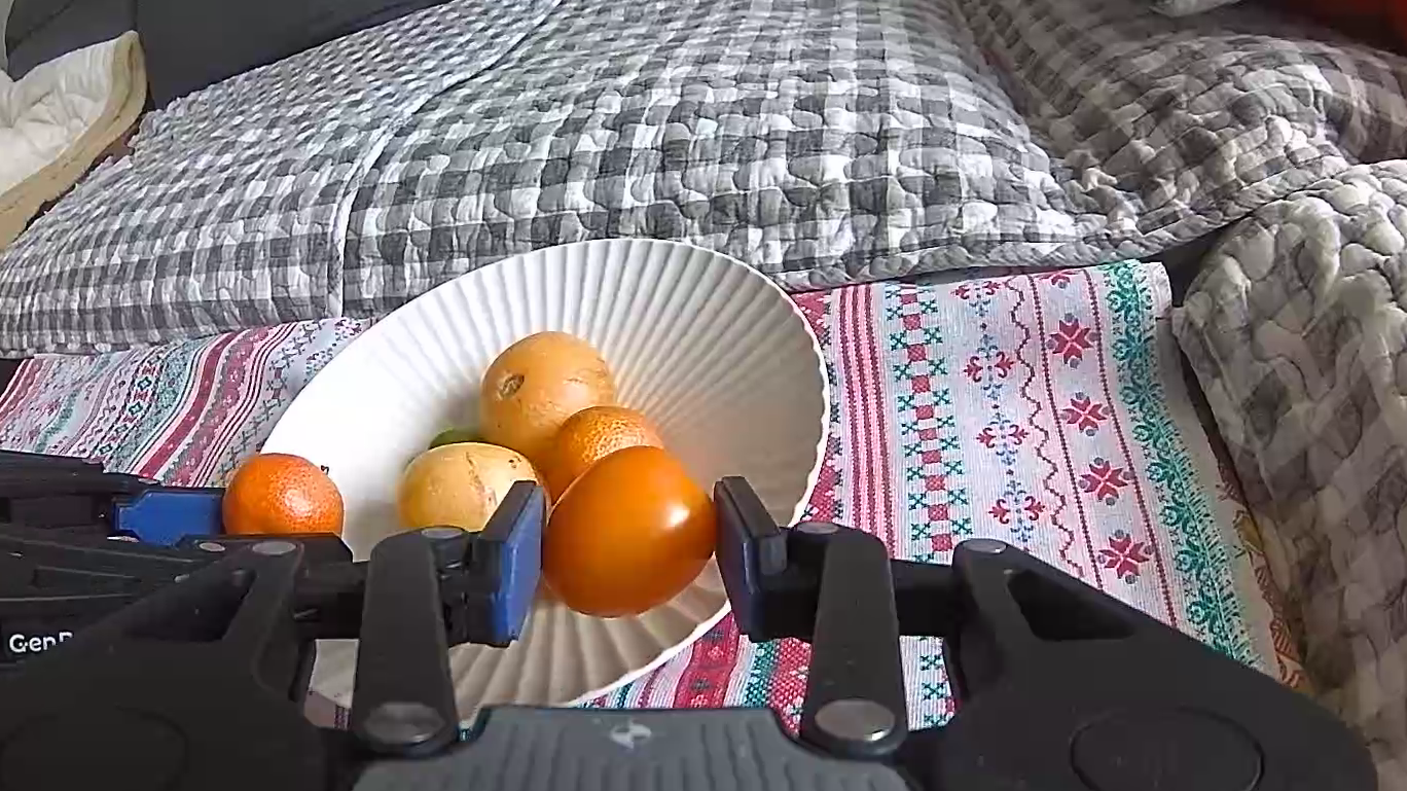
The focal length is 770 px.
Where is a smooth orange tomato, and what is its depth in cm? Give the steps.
Pixel: (630, 533)
Opposite edges: (559, 596), (692, 479)
Size in pixels = √((692 − 559)² + (596 − 479)²) = 177 px
True size ≈ 3.2 cm
Distance = focal length × true size ÷ size in pixels = 770 × 3.2 ÷ 177 = 13.9 cm
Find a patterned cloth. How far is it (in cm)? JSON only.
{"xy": [825, 111], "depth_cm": 33.5}
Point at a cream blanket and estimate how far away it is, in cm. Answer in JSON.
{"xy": [2, 139], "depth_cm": 95.2}
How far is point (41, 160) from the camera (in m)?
0.927
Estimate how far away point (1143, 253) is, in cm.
23.5
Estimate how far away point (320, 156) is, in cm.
44.6
